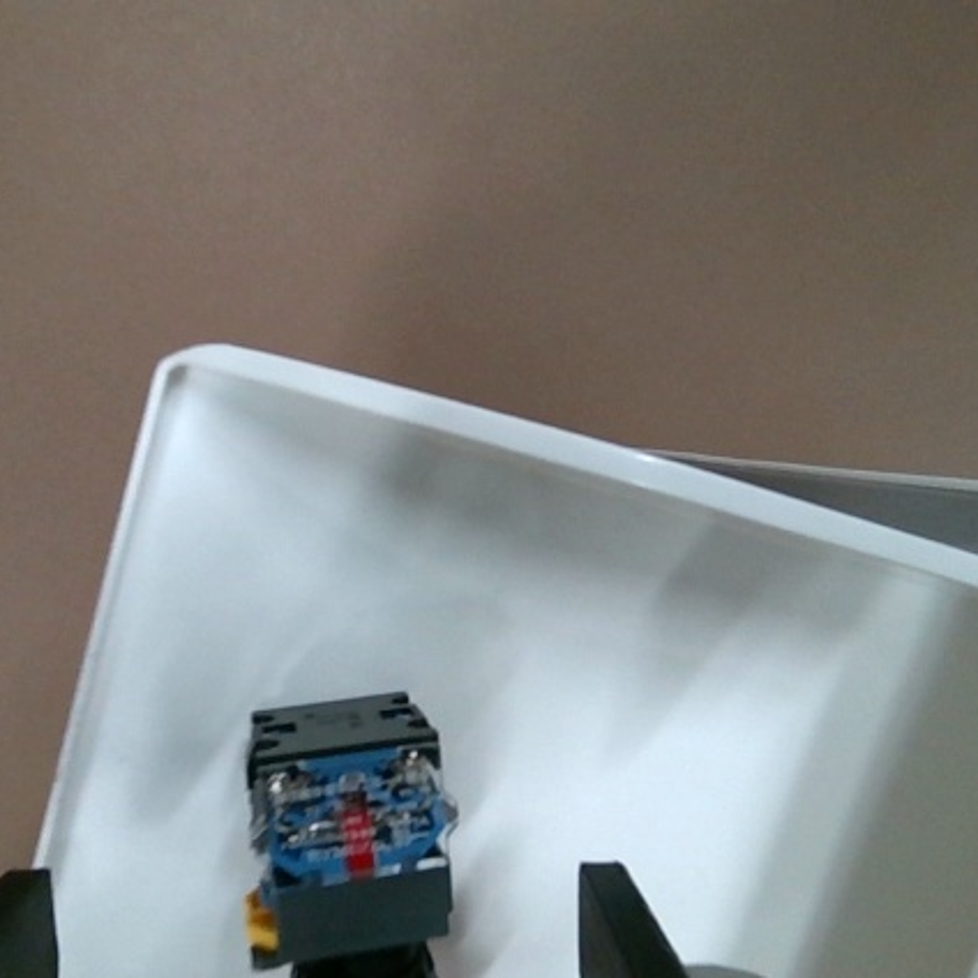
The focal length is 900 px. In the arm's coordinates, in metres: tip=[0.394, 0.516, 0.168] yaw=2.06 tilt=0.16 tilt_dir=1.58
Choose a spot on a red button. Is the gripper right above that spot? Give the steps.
Red button: pixel (354, 886)
Where the gripper would land: (318, 882)
Offset right in the image ≈ 0.006 m
Offset up in the image ≈ 0.006 m
Image right, in the arm's axes = (cos(yaw), sin(yaw)) = (cos(2.06), sin(2.06)) = (-0.470, 0.883)
Image up, in the arm's axes = (-sin(yaw), cos(yaw)) = (-0.883, -0.470)
Move = offset right × image right + offset up × image up = 0.006 × (-0.470, 0.883) + 0.006 × (-0.883, -0.470) = (-0.008, 0.002) m
Goal = tip + move = (0.394, 0.516) + (-0.008, 0.002) = (0.386, 0.518) m
Length of the move = √((-0.008)² + 0.002²) = 0.008 m
Lined up (within 0.02 m)? 0.008 < 0.02, so yes
